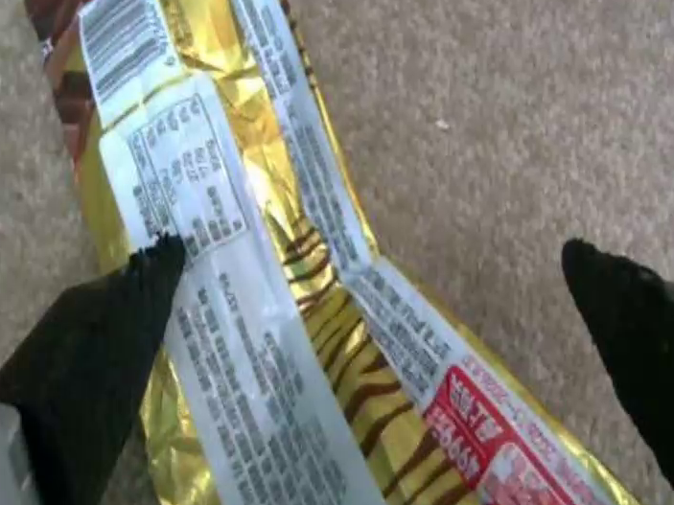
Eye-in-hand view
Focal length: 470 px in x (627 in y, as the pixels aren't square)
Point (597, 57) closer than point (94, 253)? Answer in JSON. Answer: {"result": false}
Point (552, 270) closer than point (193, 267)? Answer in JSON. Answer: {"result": false}
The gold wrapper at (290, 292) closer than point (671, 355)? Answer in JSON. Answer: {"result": false}
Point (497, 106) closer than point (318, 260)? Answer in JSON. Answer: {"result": false}
